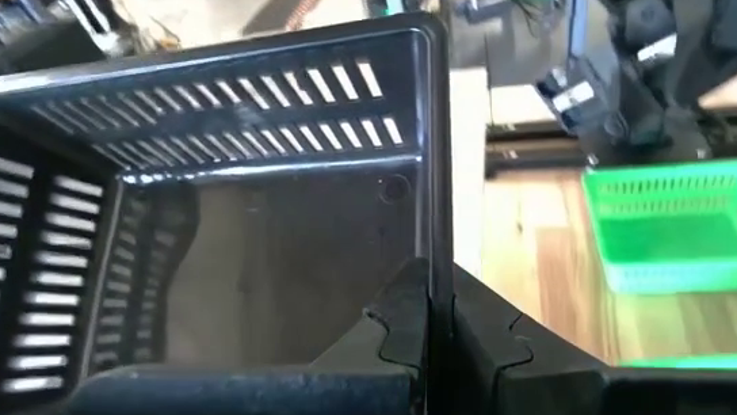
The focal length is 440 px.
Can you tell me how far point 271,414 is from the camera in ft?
0.118

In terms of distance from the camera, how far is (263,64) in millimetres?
147

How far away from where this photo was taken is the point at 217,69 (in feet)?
0.498

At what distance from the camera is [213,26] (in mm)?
3536

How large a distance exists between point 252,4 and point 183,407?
4.013 m

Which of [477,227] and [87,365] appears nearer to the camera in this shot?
[87,365]

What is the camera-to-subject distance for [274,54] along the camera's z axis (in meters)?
0.143

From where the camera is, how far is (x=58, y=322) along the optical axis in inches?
8.02

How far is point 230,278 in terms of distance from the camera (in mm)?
198

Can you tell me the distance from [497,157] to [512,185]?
40mm

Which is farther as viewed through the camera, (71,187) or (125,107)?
(71,187)

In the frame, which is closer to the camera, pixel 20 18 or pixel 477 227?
pixel 477 227

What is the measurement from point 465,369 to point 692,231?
44.1 centimetres

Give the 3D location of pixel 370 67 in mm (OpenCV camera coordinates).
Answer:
(1, -46, 144)

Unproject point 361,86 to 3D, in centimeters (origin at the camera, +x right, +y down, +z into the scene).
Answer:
(-0.2, -4.2, 15.3)

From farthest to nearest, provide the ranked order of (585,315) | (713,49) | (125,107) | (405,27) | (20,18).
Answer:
(20,18) → (585,315) → (713,49) → (125,107) → (405,27)

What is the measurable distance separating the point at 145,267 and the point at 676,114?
1.704 feet

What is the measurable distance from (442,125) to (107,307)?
0.614 feet

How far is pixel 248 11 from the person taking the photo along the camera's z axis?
3.516m

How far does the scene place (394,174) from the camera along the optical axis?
0.617 ft

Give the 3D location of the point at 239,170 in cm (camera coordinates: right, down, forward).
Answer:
(-6.1, -1.8, 21.2)

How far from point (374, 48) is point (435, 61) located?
27 millimetres

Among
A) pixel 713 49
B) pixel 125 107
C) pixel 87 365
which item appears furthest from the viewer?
pixel 713 49
